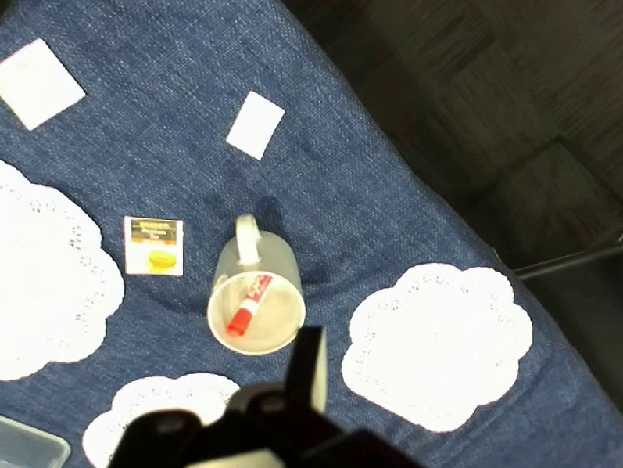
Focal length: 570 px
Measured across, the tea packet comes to 5.9cm.
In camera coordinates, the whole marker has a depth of 53.6cm.
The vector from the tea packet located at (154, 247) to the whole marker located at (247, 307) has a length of 15.3cm.
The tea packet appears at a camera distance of 61.3cm.
